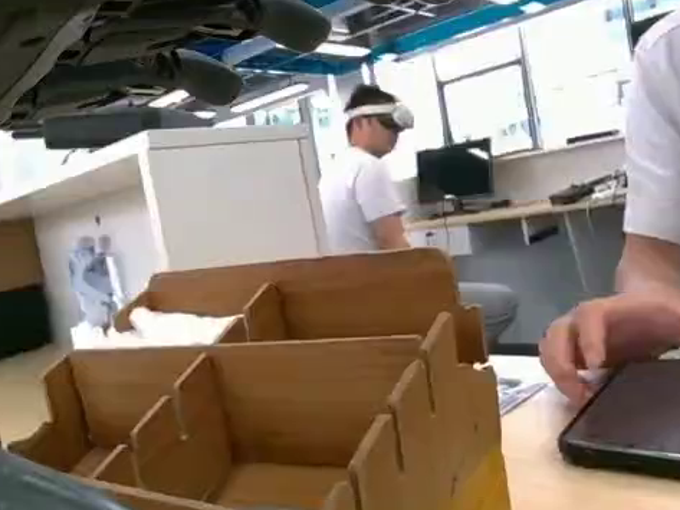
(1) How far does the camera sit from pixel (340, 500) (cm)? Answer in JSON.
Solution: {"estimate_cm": 16.0}
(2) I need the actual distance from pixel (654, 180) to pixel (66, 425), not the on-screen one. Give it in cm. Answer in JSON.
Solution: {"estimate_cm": 61.9}
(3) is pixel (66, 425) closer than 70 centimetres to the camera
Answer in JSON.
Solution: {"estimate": true}
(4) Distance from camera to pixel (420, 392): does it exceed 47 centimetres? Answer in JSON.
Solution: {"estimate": false}
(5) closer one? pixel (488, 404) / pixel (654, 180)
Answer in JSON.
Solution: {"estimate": "pixel (488, 404)"}
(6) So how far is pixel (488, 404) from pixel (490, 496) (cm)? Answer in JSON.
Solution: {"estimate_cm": 3.6}
